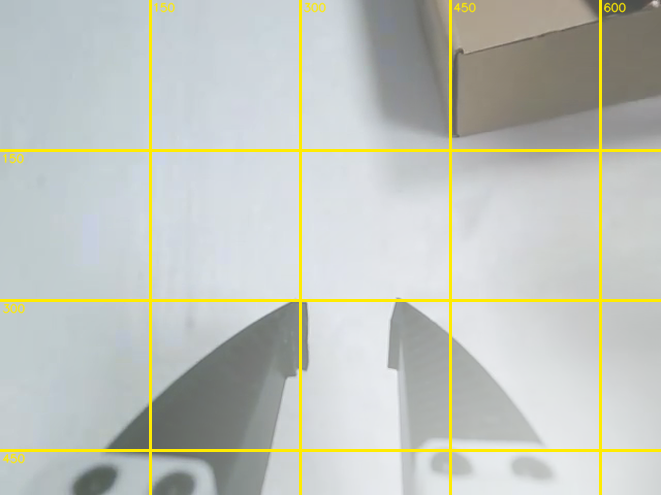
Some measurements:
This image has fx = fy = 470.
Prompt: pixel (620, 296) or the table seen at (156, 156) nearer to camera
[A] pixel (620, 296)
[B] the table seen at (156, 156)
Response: A

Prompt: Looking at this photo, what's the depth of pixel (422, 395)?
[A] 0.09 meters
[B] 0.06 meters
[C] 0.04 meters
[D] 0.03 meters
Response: A

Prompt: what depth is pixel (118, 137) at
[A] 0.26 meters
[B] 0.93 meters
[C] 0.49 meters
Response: A

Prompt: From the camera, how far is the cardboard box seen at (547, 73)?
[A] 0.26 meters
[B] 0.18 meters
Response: B

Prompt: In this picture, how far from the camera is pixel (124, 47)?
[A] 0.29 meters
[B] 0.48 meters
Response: A

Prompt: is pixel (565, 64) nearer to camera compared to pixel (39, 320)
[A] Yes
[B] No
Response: A

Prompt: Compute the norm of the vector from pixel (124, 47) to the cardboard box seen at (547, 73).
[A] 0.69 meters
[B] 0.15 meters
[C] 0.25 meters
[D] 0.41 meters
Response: C

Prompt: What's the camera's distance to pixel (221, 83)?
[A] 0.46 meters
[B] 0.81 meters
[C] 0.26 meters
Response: C

